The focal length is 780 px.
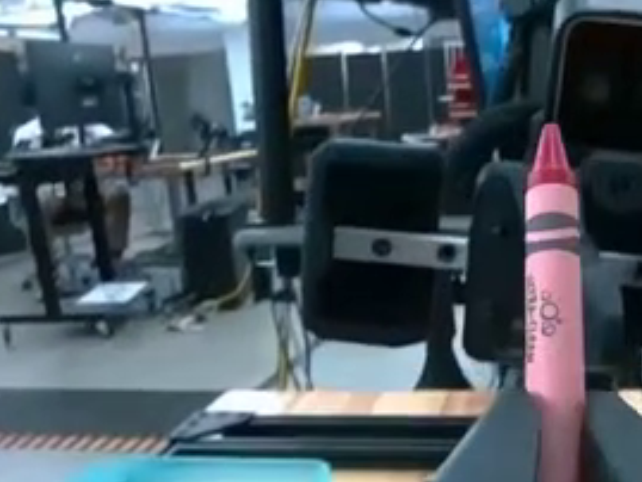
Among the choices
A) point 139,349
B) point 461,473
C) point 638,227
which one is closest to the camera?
point 461,473

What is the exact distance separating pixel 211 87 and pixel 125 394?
264.6 cm

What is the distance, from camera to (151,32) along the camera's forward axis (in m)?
5.649

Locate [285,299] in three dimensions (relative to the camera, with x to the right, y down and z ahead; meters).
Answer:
(-0.048, 0.088, 1.188)

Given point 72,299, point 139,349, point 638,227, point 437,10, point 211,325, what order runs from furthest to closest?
point 72,299
point 211,325
point 139,349
point 437,10
point 638,227

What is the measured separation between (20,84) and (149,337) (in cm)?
155.5

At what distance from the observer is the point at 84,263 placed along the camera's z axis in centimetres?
523.7

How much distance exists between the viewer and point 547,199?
0.363ft

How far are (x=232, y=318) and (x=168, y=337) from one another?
0.385m

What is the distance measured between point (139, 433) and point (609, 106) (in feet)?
10.025

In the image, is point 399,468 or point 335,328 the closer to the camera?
point 335,328

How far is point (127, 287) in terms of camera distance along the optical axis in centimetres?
491.8

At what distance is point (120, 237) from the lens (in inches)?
204.68

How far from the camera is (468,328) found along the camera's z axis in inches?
8.58

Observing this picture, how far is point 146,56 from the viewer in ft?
16.739

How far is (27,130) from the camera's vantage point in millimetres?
4597

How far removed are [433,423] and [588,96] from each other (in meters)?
0.525

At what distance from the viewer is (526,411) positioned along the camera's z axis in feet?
0.304

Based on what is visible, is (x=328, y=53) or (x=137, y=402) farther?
(x=328, y=53)

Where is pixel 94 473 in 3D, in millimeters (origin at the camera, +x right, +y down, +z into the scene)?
(-164, 173, 609)

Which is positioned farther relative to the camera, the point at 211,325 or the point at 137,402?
the point at 211,325

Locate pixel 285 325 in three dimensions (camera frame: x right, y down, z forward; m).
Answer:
(-0.051, 0.134, 1.244)
